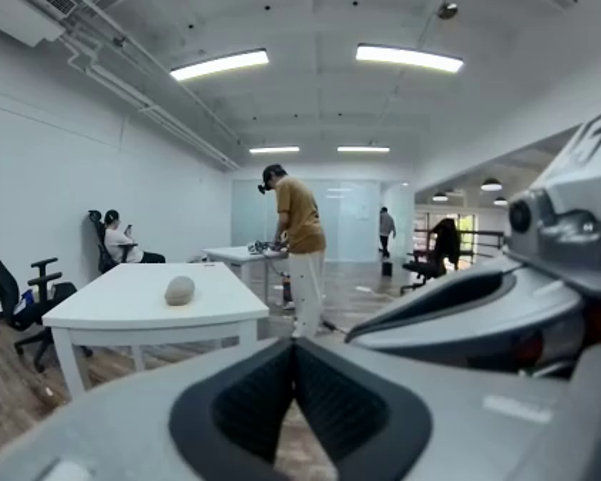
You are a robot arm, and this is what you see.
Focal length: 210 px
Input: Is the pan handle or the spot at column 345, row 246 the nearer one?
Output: Pan handle not found.
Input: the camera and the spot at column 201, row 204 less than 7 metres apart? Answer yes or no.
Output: Yes.
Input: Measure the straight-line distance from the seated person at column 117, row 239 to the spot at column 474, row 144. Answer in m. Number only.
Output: 5.81
